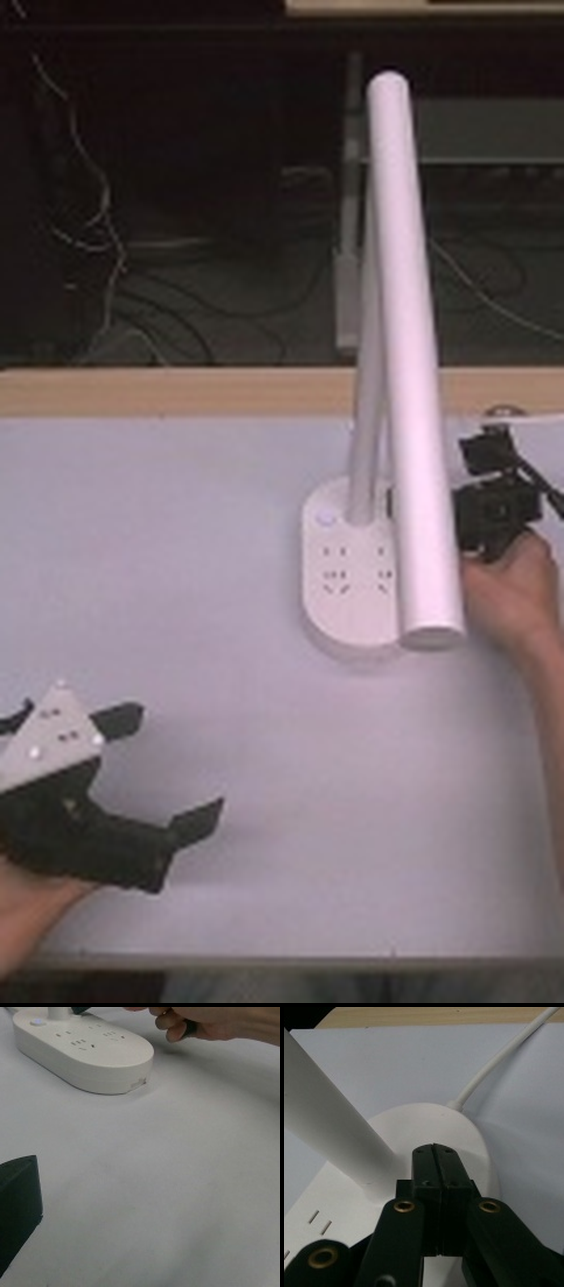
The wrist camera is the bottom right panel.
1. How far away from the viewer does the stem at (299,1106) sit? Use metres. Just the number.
0.075
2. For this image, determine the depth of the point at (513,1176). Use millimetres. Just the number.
137
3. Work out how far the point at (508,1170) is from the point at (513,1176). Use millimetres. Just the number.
4
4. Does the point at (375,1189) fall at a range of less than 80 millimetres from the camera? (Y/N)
N
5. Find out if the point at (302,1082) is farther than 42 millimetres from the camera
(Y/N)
Y
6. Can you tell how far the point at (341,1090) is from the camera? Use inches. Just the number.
9.9
